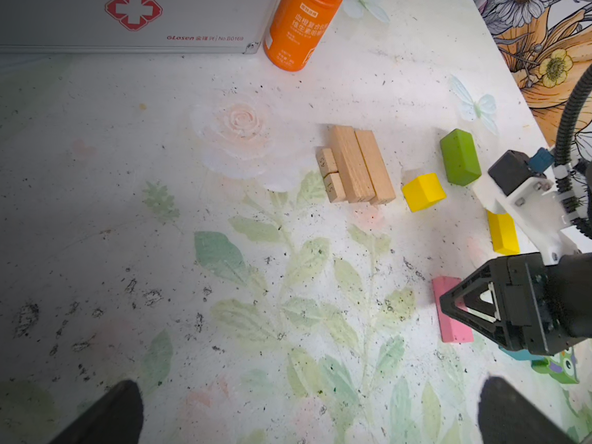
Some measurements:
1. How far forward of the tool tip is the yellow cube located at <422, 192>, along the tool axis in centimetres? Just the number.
28.2
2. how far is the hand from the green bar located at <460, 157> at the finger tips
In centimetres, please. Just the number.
40.4
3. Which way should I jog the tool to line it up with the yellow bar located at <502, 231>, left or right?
right
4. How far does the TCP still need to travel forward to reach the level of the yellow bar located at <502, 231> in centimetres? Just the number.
31.1
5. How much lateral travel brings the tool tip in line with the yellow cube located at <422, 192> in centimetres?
right: 12.4
